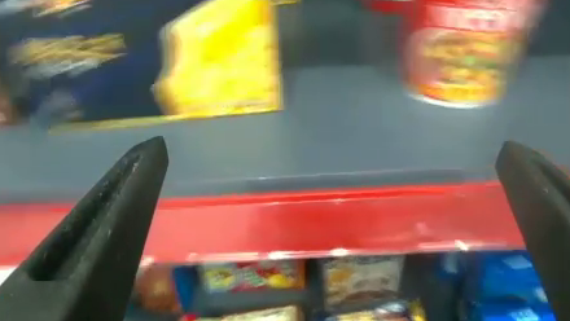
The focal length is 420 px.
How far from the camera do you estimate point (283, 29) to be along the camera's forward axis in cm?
39.2

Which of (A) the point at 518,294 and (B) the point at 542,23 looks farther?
(A) the point at 518,294

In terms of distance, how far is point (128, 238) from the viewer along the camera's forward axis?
0.099 meters

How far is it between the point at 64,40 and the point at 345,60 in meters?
0.199

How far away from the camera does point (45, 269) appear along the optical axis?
0.265 feet

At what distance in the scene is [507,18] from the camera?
0.235 metres

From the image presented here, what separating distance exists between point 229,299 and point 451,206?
47.4 cm

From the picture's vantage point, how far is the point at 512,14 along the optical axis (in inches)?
9.21

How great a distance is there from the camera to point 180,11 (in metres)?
0.247

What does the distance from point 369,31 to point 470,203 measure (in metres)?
0.200

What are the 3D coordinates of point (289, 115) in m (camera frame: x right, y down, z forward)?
(0.004, -0.030, 0.290)

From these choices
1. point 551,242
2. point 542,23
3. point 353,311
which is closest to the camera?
point 551,242

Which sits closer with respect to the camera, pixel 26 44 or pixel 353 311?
pixel 26 44

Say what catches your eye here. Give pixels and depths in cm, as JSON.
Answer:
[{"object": "dark blue box", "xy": [131, 35], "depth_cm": 25.6}, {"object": "noodle cup", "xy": [469, 23], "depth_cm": 24.1}]

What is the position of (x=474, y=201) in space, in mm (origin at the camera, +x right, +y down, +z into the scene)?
(108, 23, 234)

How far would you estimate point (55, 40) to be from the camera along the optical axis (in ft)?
0.843

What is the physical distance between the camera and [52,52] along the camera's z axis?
0.858 ft

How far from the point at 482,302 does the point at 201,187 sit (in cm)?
40.4
